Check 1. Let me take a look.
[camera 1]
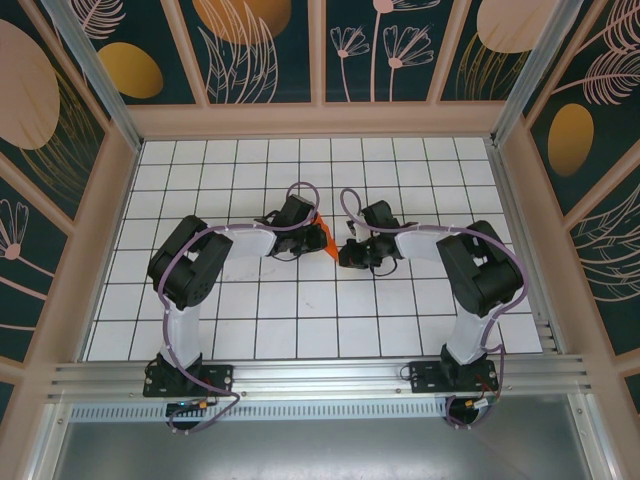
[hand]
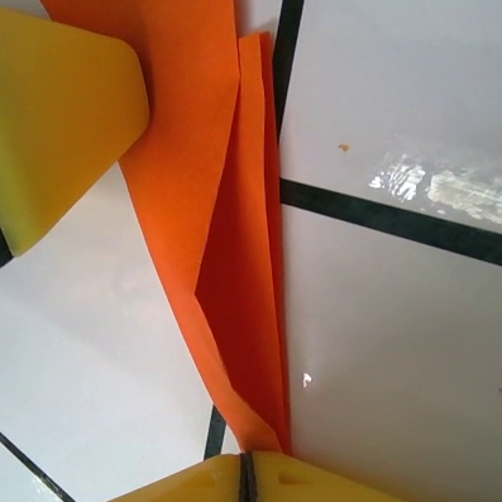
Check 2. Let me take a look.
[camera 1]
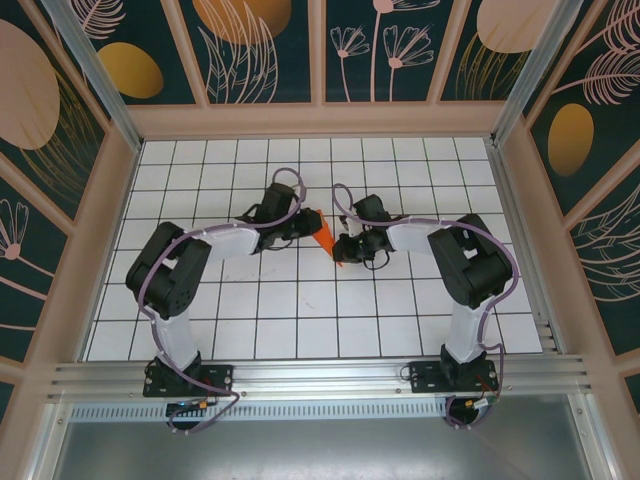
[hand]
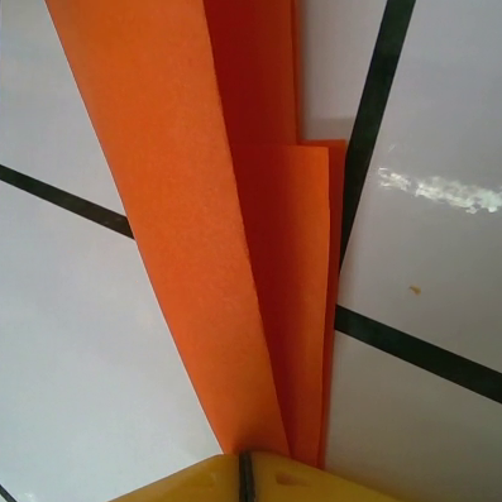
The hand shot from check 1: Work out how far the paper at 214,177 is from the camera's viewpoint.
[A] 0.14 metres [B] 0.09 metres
B
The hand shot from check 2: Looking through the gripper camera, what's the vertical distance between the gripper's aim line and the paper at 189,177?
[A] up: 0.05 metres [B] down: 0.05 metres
A
